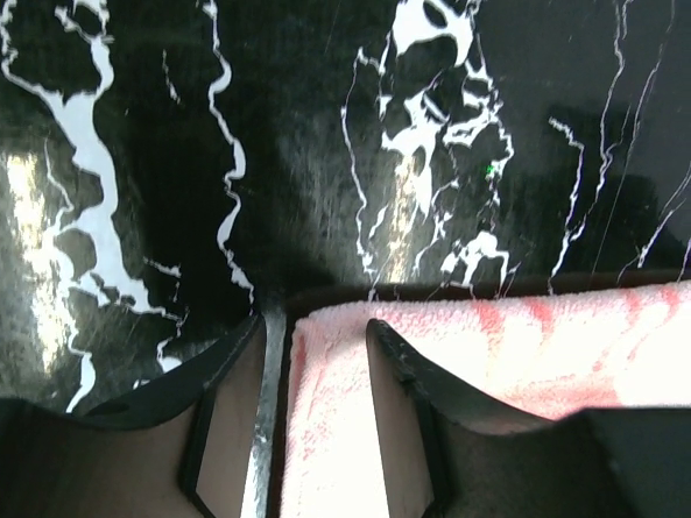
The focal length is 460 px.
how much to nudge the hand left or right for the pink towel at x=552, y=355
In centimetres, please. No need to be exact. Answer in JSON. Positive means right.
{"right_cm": 10}
